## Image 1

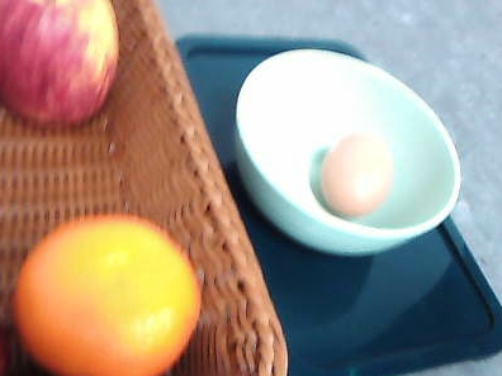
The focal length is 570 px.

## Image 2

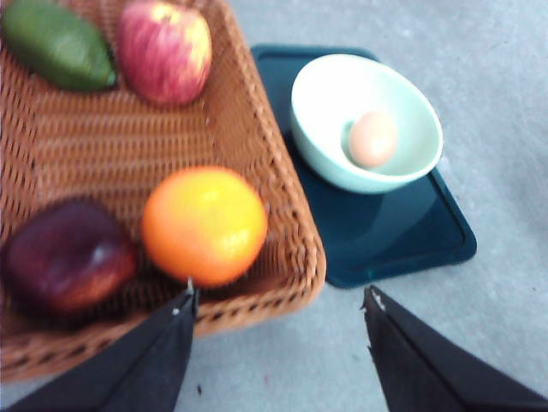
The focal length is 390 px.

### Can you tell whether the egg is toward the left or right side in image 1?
right

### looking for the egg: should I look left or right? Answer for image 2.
right

